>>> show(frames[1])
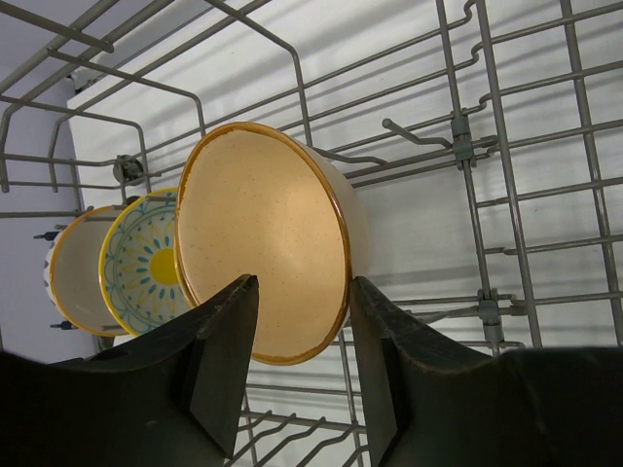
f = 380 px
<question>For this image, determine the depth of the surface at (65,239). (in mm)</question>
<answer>293mm.</answer>
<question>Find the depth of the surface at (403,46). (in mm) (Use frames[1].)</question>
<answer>251mm.</answer>
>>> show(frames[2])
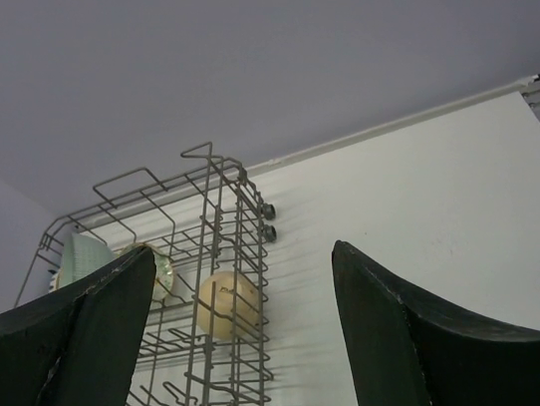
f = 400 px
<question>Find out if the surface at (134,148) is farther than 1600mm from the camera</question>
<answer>No.</answer>
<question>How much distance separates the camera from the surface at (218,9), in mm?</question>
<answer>621mm.</answer>
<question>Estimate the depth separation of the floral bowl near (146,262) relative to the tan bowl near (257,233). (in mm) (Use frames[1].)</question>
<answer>89mm.</answer>
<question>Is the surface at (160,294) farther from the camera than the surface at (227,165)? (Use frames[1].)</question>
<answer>Yes.</answer>
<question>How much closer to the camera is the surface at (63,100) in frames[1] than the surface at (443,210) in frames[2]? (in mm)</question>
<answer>121mm.</answer>
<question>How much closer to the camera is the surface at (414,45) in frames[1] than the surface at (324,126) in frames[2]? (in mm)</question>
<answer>559mm.</answer>
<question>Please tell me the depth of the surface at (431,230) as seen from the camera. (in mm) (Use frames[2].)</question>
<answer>645mm.</answer>
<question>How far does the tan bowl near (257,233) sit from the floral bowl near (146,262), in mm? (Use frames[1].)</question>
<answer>138mm.</answer>
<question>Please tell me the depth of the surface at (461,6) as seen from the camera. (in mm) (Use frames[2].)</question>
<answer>630mm.</answer>
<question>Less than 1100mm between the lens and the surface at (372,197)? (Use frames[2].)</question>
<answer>Yes.</answer>
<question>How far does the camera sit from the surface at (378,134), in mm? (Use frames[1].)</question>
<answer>276mm.</answer>
